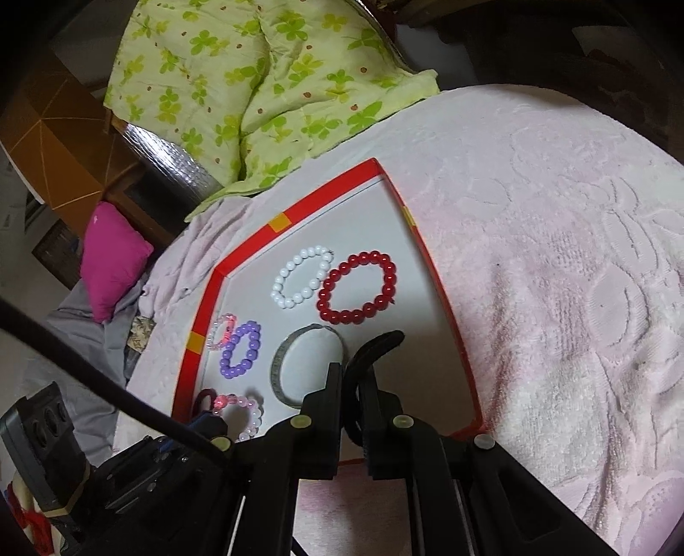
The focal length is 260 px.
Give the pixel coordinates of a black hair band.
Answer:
[372,349]

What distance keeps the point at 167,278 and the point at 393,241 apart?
0.607 m

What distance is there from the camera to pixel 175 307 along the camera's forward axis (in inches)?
22.21

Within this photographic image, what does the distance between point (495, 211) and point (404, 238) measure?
0.077m

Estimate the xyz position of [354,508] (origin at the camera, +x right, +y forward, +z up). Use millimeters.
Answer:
(4, 111, -112)

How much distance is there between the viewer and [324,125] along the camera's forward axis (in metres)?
0.563

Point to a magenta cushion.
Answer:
(113,261)

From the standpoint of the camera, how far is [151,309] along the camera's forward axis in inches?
24.48

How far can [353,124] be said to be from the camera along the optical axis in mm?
473

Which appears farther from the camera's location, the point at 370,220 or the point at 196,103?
the point at 196,103

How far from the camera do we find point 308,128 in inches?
22.76

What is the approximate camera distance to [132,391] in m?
0.467

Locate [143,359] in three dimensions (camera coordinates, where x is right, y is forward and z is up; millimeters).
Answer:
(-529, 520, -151)

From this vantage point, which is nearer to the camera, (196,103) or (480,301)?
(480,301)

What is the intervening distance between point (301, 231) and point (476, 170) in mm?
201

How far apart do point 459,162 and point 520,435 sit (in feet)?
0.815

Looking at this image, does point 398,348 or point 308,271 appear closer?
point 398,348

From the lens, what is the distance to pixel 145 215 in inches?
29.81

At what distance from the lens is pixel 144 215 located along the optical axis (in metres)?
0.752
